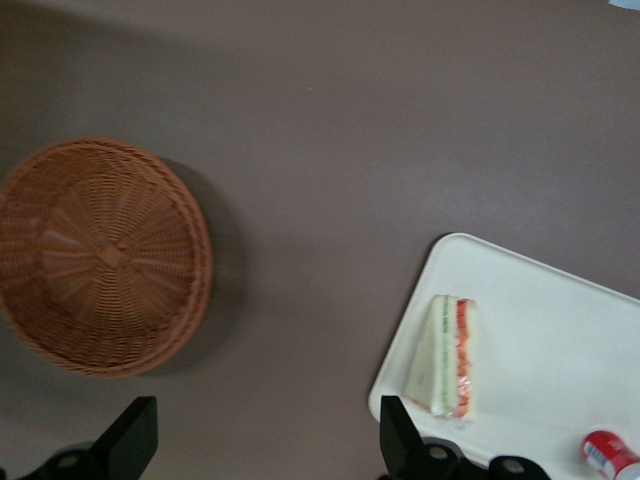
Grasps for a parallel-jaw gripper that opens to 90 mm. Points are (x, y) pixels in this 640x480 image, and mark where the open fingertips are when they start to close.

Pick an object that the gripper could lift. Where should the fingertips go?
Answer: [[408, 390], [482, 416]]

